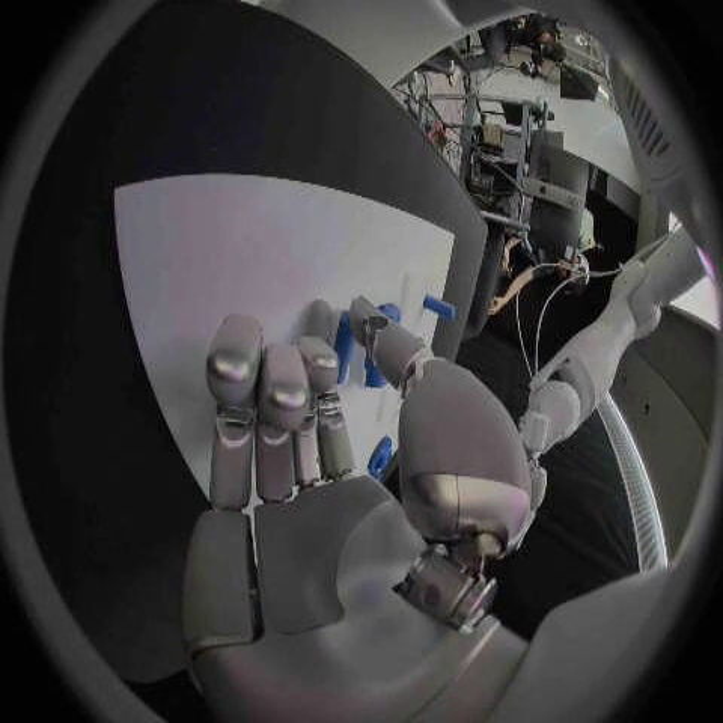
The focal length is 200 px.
<question>Quick one: depth of point (303, 231)? Use centimeters.</question>
<answer>10.5cm.</answer>
<question>How far into the scene is point (302, 329), counting from the camera? Use centimeters.</question>
<answer>13.1cm.</answer>
<question>how far apart point (302, 329) and point (270, 234)
Use centimeters.</question>
<answer>5.4cm.</answer>
